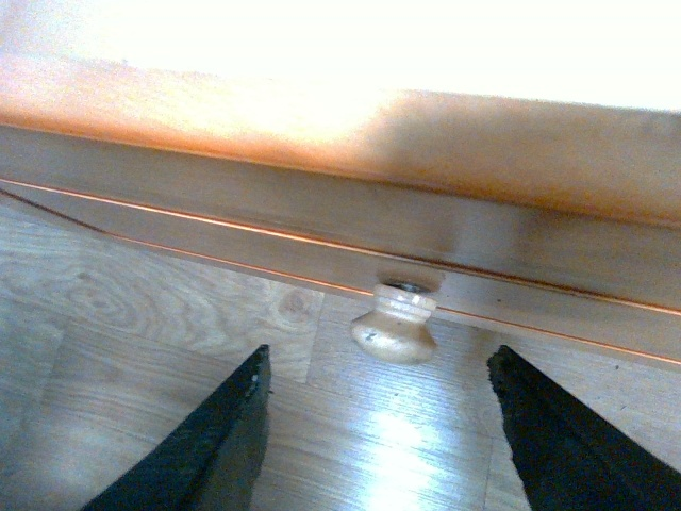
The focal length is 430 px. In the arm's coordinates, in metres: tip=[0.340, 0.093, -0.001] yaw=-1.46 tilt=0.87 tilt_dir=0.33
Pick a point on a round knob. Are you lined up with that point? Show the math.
Round knob: at (395, 325)
Spot straight below the gripper: (383, 360)
Error right in the picture ≈ 0.003 m
Error up in the picture ≈ 0.009 m
Picture right, in the arm's axes = (cos(yaw), sin(yaw)) = (cos(-1.46), sin(-1.46)) = (0.111, -0.994)
Picture up, in the arm's axes = (-sin(yaw), cos(yaw)) = (0.994, 0.111)
Move = error right * picture right + error up * picture up = 0.003 * (0.111, -0.994) + 0.009 * (0.994, 0.111) = (0.009, -0.002) m
New position = tip + move = (0.340, 0.093) + (0.009, -0.002) = (0.349, 0.091) m
Distance to move = sqrt(0.009^2 + (-0.002)^2) = 0.009 m
Lined up (within 0.02 m)? 0.009 < 0.02, so yes
